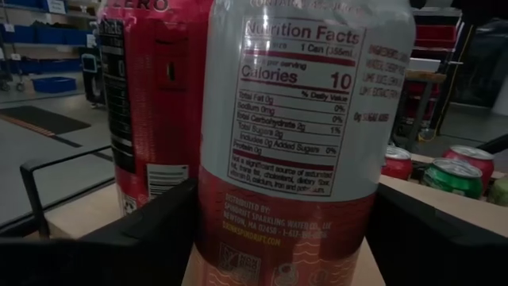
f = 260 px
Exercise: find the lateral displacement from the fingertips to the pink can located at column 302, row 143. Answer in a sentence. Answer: The arm's lateral step to align the jaws with the pink can located at column 302, row 143 is 0.1 inches right.
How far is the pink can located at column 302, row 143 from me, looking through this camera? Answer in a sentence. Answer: The pink can located at column 302, row 143 lies at roughly 2.7 inches from the camera.
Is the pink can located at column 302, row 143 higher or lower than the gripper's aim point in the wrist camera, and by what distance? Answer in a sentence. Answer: On the wrist cam picture, the pink can located at column 302, row 143 is away from where the fingers aim, vertically, by 1.3 inches up.
